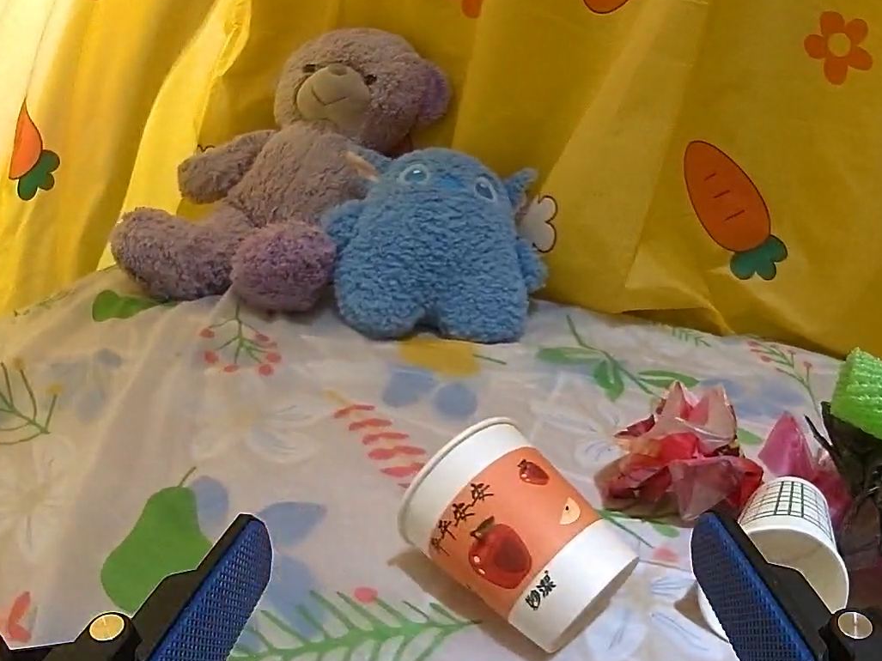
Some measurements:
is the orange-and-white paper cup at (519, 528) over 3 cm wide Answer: Yes.
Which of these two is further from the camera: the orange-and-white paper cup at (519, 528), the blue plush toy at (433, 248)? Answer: blue plush toy
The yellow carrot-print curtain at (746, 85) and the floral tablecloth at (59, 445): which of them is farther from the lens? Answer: yellow carrot-print curtain
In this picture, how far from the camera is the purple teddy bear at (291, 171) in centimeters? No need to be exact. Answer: 48
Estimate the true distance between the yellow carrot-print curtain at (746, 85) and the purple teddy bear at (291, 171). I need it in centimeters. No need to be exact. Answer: 47
